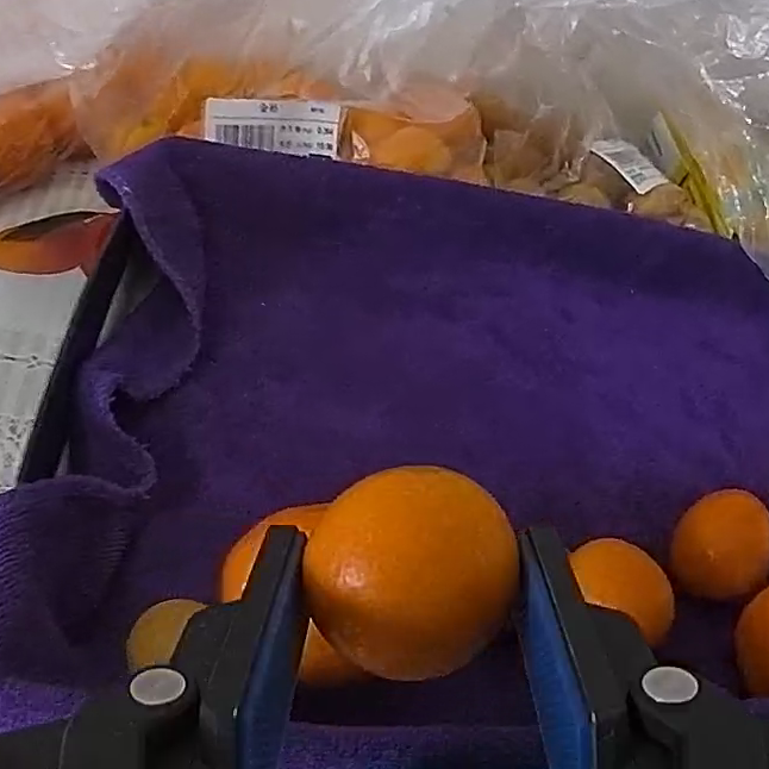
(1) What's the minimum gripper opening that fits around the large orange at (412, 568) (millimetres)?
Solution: Maybe 33 mm.
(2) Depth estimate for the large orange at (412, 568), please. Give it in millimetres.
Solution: The depth is 102 mm.
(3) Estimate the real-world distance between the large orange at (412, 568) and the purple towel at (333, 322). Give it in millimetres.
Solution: It's about 159 mm.
